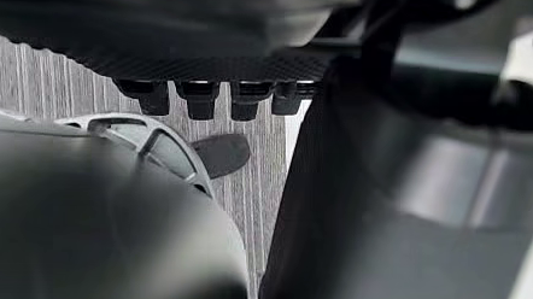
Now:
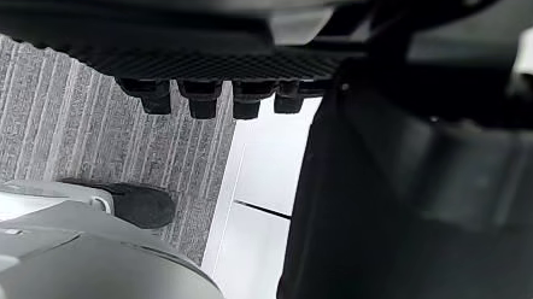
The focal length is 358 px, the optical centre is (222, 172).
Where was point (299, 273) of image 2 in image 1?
on the gripper
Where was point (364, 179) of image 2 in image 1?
on the gripper
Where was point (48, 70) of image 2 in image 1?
hidden
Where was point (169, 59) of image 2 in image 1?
on the gripper
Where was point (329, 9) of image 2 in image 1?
on the gripper
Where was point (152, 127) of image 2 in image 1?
hidden
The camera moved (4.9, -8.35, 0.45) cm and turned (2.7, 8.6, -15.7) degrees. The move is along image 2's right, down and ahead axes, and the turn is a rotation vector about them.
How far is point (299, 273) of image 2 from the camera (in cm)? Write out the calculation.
In image 1: it moves with the camera, so can't triangulate
Depth ≈ 6.3 cm
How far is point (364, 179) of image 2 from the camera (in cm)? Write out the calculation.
In image 1: it moves with the camera, so can't triangulate
Depth ≈ 4.9 cm
